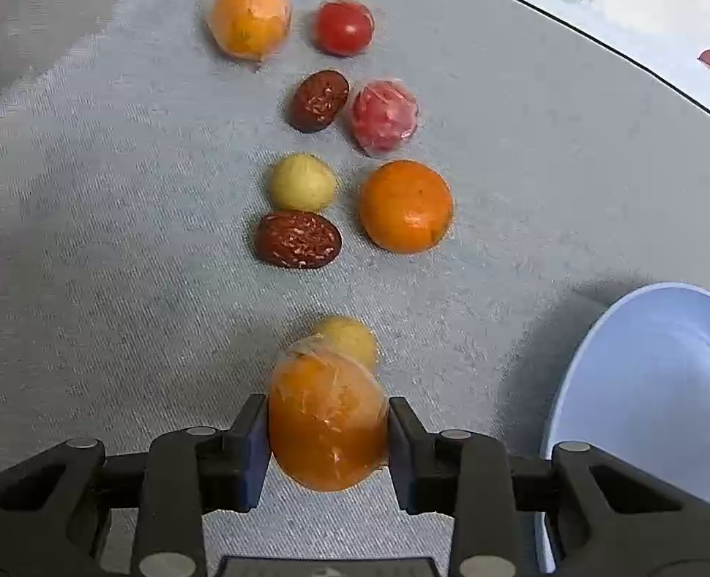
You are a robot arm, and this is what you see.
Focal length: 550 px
For this image, is the spot at (x=354, y=143) less than 500 millimetres away from the camera? (Y/N)
Y

depth from camera for the spot at (x=236, y=526)
Measure in mm. Leave out the unit.
170

Please report the distance between the lens and the spot at (x=390, y=316). Measure in mm. Leave out the unit.
216

Which one is deeper in the image, the spot at (x=167, y=537) or the spot at (x=15, y=63)?
spot at (x=15, y=63)

